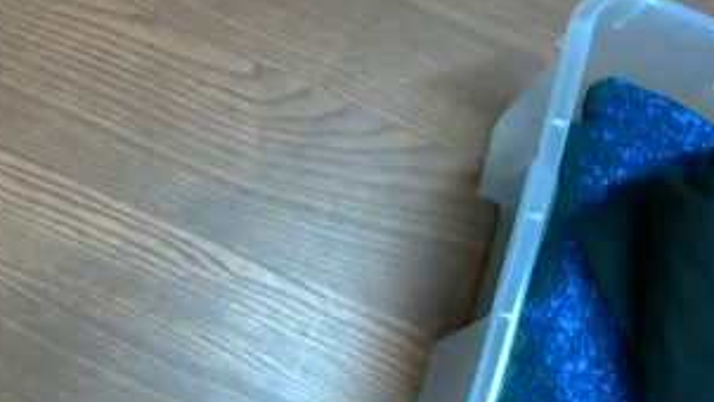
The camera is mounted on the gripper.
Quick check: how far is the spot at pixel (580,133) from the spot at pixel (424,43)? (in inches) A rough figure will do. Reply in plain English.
Between the spot at pixel (580,133) and the spot at pixel (424,43), the distance is 6 inches.

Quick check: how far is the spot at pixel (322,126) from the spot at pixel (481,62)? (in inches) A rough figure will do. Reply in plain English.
The spot at pixel (322,126) and the spot at pixel (481,62) are 5 inches apart.

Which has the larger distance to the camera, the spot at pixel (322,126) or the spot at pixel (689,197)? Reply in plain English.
Checking the spot at pixel (322,126) against the spot at pixel (689,197), the farther from the camera turns out to be the spot at pixel (322,126).

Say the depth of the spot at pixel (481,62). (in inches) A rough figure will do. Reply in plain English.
The spot at pixel (481,62) sits 22 inches from the camera.

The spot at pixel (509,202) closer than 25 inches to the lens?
yes

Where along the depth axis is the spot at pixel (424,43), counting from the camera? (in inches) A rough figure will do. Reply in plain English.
The spot at pixel (424,43) lies at roughly 21 inches from the camera.

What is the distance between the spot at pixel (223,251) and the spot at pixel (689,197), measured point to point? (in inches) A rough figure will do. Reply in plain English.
The real-world distance between the spot at pixel (223,251) and the spot at pixel (689,197) is approximately 10 inches.

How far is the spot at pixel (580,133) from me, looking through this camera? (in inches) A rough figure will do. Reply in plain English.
The spot at pixel (580,133) lies at roughly 16 inches from the camera.

